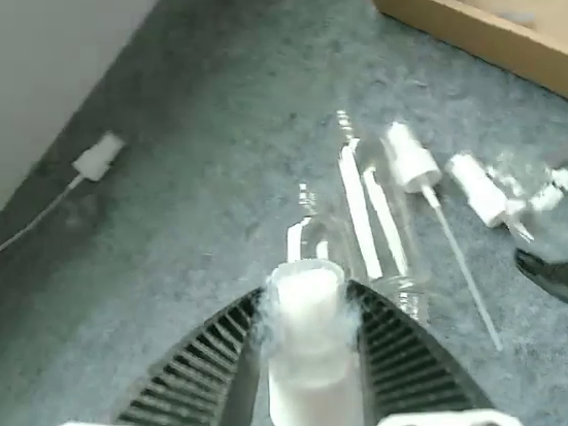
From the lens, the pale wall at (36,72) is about 388 millimeters away.
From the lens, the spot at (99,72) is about 422 millimeters away.
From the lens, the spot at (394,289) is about 272 millimeters away.
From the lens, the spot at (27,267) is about 399 millimeters away.
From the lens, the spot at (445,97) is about 292 millimeters away.
